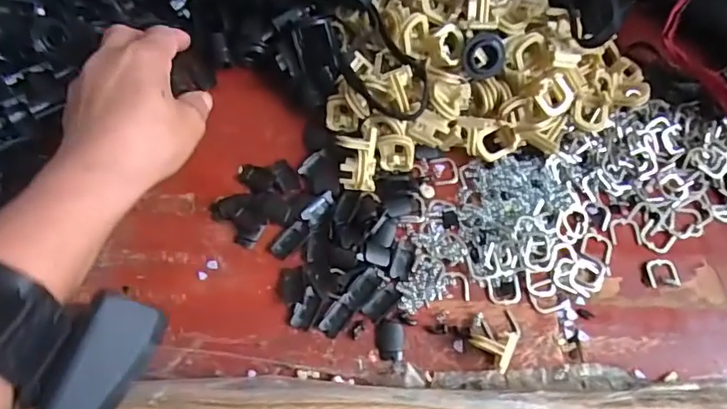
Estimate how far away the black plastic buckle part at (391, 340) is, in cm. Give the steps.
Endpoints: (390, 319), (390, 360)
Physical span ≈ 2.3 cm
Span in pixels = 360 - 319 = 41 px
Focal length ≈ 530 px
Distance from the camera = focal length · physical span / span in pixels = 530 · 2.3 / 41 = 29.7 cm
